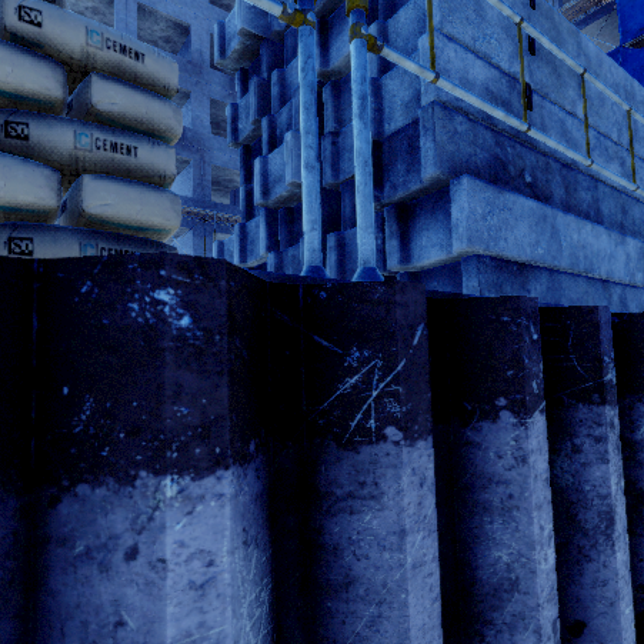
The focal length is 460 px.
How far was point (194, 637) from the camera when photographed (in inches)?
27.2

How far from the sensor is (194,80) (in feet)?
88.1

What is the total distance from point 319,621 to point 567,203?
3.03 m

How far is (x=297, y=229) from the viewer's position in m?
3.71

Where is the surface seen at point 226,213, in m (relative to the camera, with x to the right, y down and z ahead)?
(-5.15, -5.87, 25.19)

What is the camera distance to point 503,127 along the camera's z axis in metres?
2.63

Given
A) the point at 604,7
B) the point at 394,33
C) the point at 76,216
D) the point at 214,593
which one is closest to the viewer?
the point at 214,593

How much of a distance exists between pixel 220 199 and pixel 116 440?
34.9 metres

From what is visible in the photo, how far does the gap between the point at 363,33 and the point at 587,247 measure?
2.35 metres

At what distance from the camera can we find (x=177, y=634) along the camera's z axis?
68 cm

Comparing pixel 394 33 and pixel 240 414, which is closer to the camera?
pixel 240 414

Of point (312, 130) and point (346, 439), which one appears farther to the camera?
point (312, 130)

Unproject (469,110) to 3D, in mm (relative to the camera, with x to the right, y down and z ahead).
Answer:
(790, -1127, 2448)

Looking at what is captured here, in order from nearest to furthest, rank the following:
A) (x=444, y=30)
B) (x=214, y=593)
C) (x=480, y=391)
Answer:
(x=214, y=593) → (x=480, y=391) → (x=444, y=30)

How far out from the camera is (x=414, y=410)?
101 centimetres

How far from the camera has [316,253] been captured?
129 centimetres

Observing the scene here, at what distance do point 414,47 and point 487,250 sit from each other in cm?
125

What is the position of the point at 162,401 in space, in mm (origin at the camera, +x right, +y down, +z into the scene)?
(-243, 123, 702)

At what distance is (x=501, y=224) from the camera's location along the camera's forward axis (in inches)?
95.6

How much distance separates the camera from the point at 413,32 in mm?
2620

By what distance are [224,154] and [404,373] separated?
1136 inches

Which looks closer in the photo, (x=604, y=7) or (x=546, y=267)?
(x=546, y=267)

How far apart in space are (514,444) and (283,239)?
2.84 metres
